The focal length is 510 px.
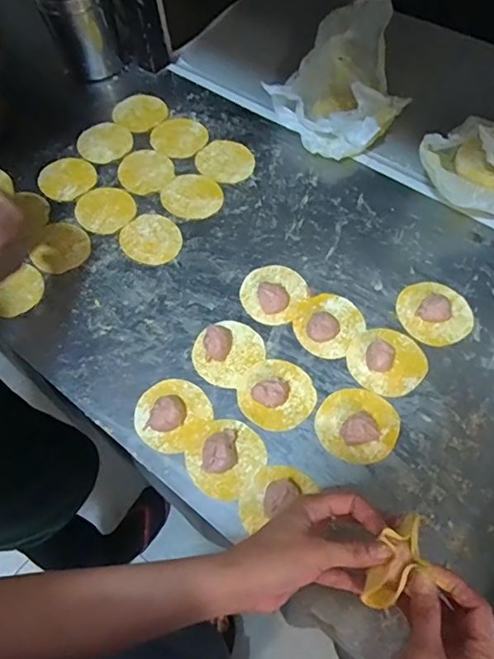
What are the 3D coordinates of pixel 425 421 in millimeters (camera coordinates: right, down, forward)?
(184, 95, 526)

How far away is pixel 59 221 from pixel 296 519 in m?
0.507

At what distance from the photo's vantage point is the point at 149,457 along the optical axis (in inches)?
20.89

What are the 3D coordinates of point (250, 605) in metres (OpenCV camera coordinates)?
(0.003, 0.195, 0.361)

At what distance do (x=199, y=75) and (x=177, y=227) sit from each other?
309 mm

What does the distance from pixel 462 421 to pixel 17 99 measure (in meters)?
0.735

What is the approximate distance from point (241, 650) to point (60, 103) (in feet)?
3.747

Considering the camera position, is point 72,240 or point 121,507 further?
point 121,507

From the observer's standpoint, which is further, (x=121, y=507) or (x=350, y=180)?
(x=121, y=507)

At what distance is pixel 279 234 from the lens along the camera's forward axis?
2.141 ft

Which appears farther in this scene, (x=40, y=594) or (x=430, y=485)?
(x=430, y=485)

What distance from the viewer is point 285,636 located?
44.75 inches

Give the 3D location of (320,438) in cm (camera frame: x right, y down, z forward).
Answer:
(7.5, 11.2, 52.5)

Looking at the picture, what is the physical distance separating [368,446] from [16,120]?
0.690 metres

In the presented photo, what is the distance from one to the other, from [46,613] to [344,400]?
0.334 metres

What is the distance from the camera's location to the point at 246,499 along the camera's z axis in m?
0.500

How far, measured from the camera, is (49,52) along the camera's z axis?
2.451 ft

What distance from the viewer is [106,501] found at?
124.7 centimetres

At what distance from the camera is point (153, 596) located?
1.117 feet

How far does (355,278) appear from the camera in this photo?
614 mm

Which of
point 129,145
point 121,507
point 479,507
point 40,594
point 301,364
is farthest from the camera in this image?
point 121,507

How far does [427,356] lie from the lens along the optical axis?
0.559 meters

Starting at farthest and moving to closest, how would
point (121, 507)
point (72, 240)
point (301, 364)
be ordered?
point (121, 507)
point (72, 240)
point (301, 364)
